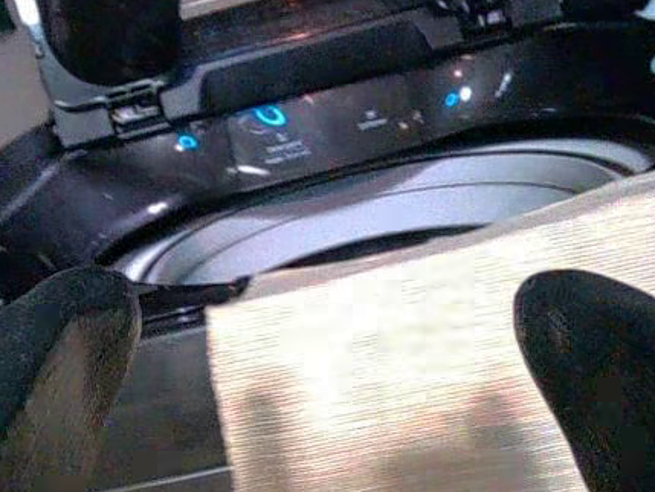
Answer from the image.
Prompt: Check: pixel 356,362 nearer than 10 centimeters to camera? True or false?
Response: False.

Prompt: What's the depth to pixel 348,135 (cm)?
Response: It's 60.4 centimeters away.

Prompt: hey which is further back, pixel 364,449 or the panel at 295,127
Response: The panel at 295,127, it's more distant.

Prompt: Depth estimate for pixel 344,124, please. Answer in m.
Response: I'd estimate 0.599 meters.

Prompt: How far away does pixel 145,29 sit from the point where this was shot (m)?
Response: Pixel 145,29 sits about 0.521 meters away.

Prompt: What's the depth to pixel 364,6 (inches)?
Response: Roughly 22.7 inches.

